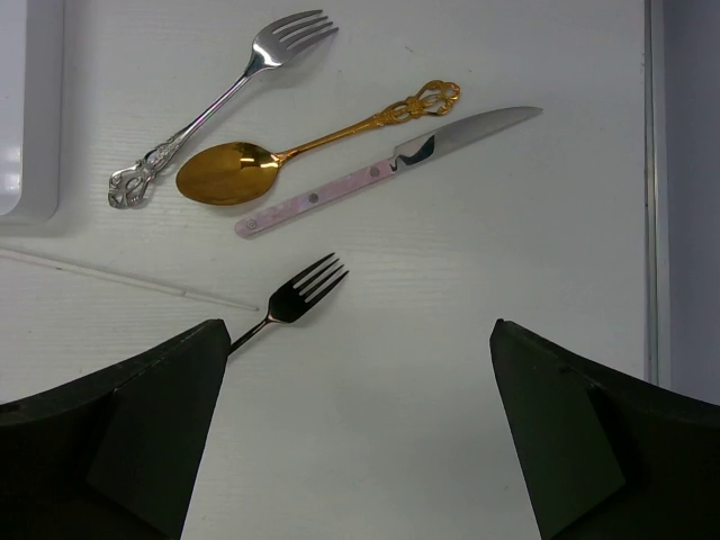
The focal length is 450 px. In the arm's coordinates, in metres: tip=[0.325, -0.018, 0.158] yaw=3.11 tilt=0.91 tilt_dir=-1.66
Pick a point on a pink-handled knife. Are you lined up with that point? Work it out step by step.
Pink-handled knife: pixel (468, 129)
Spot straight below the gripper: (343, 309)
Gap right in the image ~ 0.090 m
Gap up in the image ~ 0.128 m
Image right, in the arm's axes = (cos(yaw), sin(yaw)) = (cos(3.11), sin(3.11)) = (-1.000, 0.032)
Image up, in the arm's axes = (-sin(yaw), cos(yaw)) = (-0.032, -1.000)
Move = gap right * image right + gap up * image up = 0.090 * (-1.000, 0.032) + 0.128 * (-0.032, -1.000) = (-0.094, -0.125) m
Target = tip + move = (0.325, -0.018) + (-0.094, -0.125) = (0.231, -0.143) m
Length of the move = sqrt((-0.094)**2 + (-0.125)**2) = 0.156 m
Lined up (within 0.02 m)? 0.156 >= 0.02, so no
